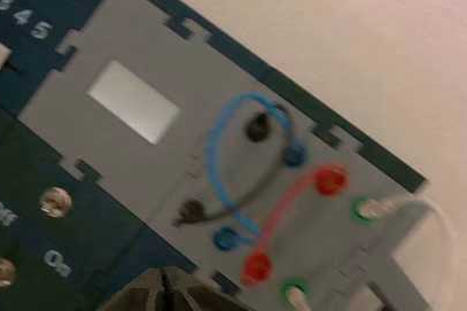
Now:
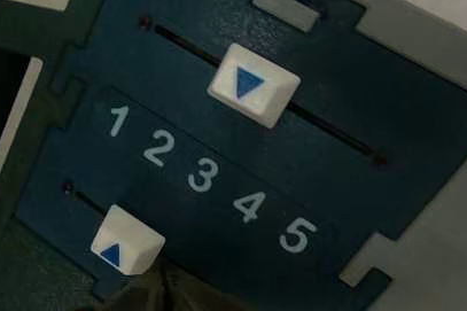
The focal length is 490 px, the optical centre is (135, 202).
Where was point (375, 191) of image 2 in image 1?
[73, 9]
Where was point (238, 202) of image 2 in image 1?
[16, 14]
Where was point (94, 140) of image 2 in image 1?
out of view
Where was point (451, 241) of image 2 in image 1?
[99, 31]
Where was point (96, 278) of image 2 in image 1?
out of view
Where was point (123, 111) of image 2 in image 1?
out of view
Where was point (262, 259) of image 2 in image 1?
[25, 42]
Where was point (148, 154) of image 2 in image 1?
out of view
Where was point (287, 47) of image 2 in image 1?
out of view
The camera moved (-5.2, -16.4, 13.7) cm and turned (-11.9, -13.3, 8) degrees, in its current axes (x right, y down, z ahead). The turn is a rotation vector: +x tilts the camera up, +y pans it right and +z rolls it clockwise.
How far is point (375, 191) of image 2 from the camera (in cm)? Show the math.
In image 1: (73, 9)
Lens distortion: small
Corrected for the turn = (73, 9) rotated by (11.9, 13.3, -8) degrees = (150, -115)
Disparity in y = -115 − 191 = -306 px
Pixels from centre = -115 − 202 = -317 px
Depth = (focal length × move down − pixels from centre × move ahead) / disparity = (490 × (-16.4) − (-317) × 13.7) / (-306) = (-8036 − (-4342.9)) / (-306) = -3693.1 / (-306) = 12.1 cm
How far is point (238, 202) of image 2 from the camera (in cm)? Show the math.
In image 1: (16, 14)
Lens distortion: small
Corrected for the turn = (16, 14) rotated by (11.9, 13.3, -8) degrees = (92, -92)
Disparity in y = -92 − 202 = -294 px
Pixels from centre = -92 − 202 = -294 px
Depth = (focal length × move down − pixels from centre × move ahead) / disparity = (490 × (-16.4) − (-294) × 13.7) / (-294) = (-8036 − (-4027.8)) / (-294) = -4008.2 / (-294) = 13.6 cm
